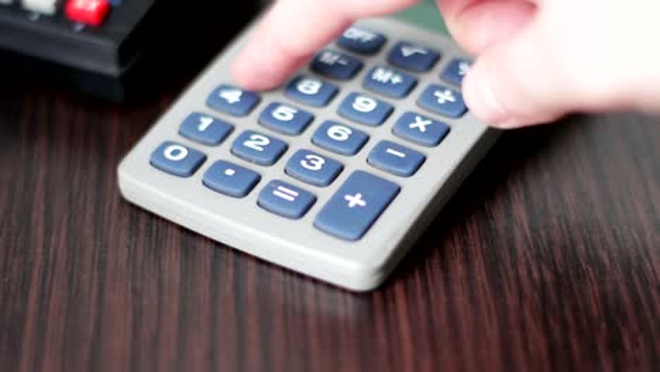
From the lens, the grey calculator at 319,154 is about 36.0 centimeters away.
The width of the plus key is 1.1 centimeters.
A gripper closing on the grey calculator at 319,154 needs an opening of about 6.3 centimeters.
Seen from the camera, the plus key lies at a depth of 34.5 centimeters.
